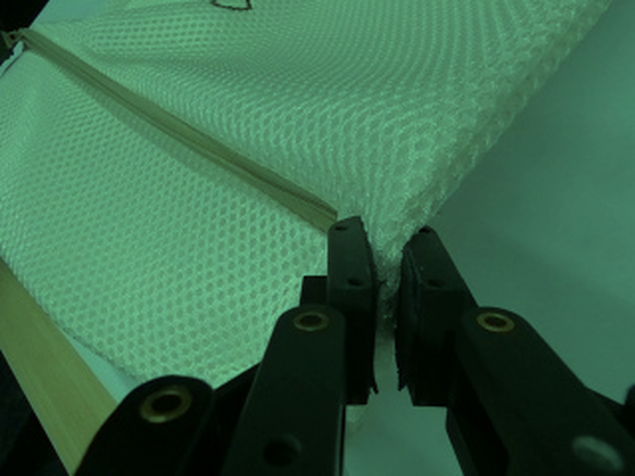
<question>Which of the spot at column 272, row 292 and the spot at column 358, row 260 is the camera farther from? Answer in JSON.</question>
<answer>{"estimate": "spot at column 272, row 292"}</answer>
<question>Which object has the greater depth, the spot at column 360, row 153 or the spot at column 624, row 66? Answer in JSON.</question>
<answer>{"estimate": "spot at column 624, row 66"}</answer>
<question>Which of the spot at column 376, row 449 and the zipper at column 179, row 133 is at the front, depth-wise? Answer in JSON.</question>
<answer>{"estimate": "spot at column 376, row 449"}</answer>
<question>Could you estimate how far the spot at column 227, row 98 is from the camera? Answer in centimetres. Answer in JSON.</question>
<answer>{"estimate_cm": 18.0}</answer>
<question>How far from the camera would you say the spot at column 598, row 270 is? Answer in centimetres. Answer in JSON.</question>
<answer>{"estimate_cm": 13.6}</answer>
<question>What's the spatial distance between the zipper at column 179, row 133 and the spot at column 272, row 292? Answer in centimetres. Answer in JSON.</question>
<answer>{"estimate_cm": 9.7}</answer>
